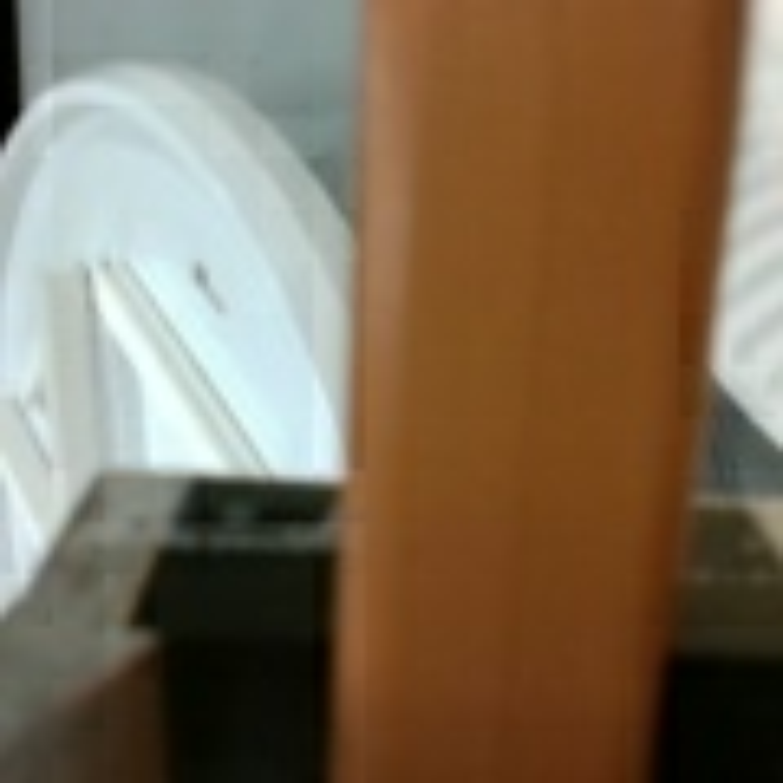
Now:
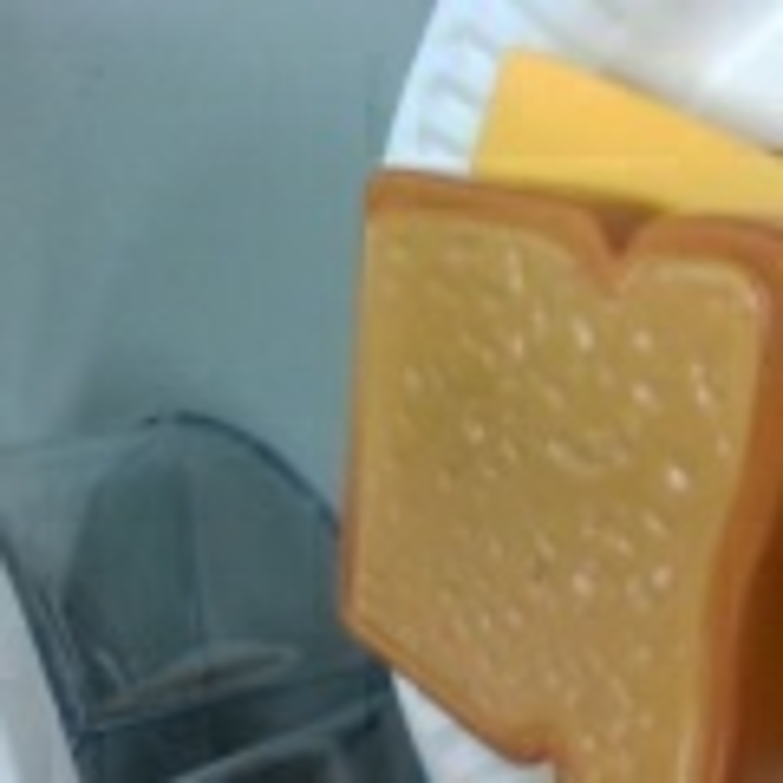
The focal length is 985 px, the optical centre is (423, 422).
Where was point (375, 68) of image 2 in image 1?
out of view
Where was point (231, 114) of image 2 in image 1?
out of view
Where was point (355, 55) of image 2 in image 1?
out of view
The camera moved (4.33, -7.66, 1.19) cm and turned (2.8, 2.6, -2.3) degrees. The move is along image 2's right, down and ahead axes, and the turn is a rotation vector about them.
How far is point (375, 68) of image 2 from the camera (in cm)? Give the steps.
Match in image 1: out of view, so can't triangulate
Depth by eye ≈ 21.8 cm
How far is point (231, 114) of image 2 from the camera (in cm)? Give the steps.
Match in image 1: out of view, so can't triangulate
Depth by eye ≈ 26.5 cm
